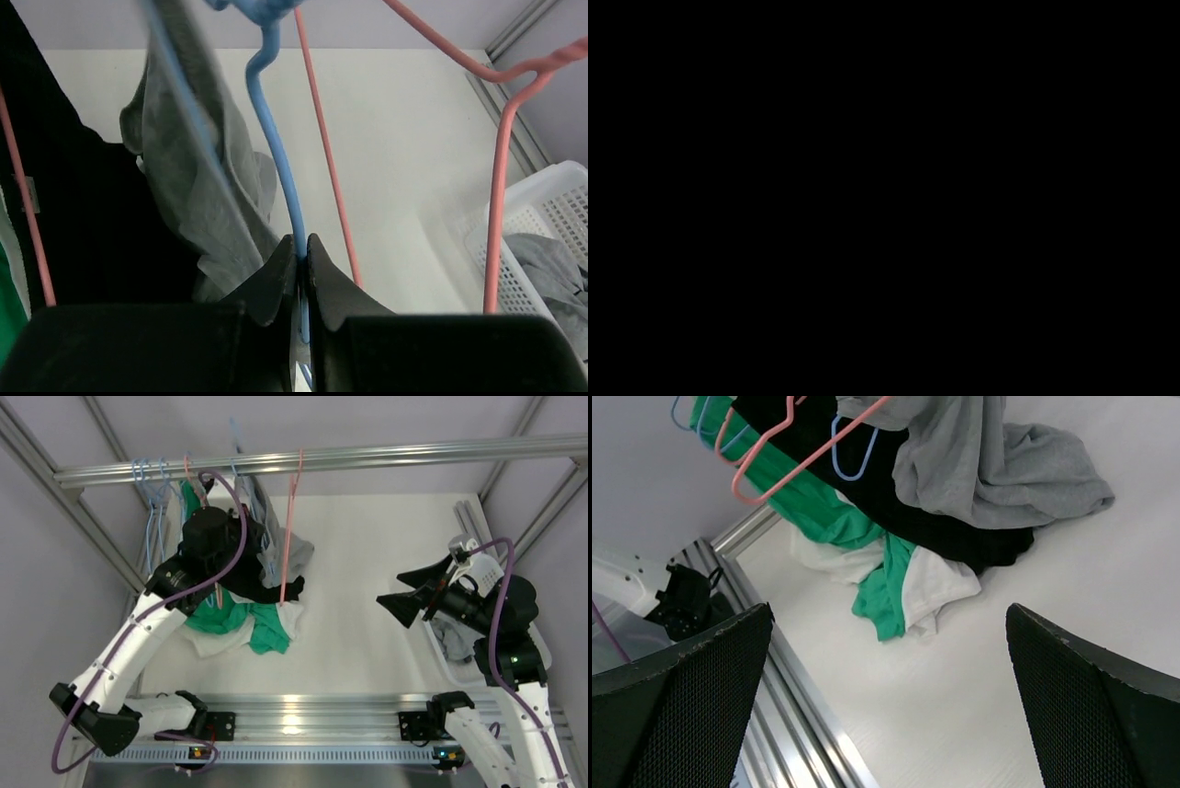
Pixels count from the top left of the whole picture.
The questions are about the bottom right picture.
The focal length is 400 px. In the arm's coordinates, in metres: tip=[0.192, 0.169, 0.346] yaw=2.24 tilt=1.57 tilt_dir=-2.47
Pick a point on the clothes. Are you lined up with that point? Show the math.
Clothes: pixel (888, 604)
Spot straight below the gripper: (1004, 782)
Gap right in the picture ≈ -0.113 m
Gap up in the picture ≈ 0.215 m
Picture right, in the arm's axes = (cos(yaw), sin(yaw)) = (cos(2.24), sin(2.24)) = (-0.620, 0.784)
Picture up, in the arm's axes = (-sin(yaw), cos(yaw)) = (-0.784, -0.620)
Move = gap right * picture right + gap up * picture up = -0.113 * (-0.620, 0.784) + 0.215 * (-0.784, -0.620) = (-0.099, -0.222) m
Goal = tip + move = (0.192, 0.169) + (-0.099, -0.222) = (0.093, -0.053) m
Length of the move = sqrt((-0.099)^2 + (-0.222)^2) = 0.243 m
Lined up (within 0.02 m)? 0.243 >= 0.02, so no
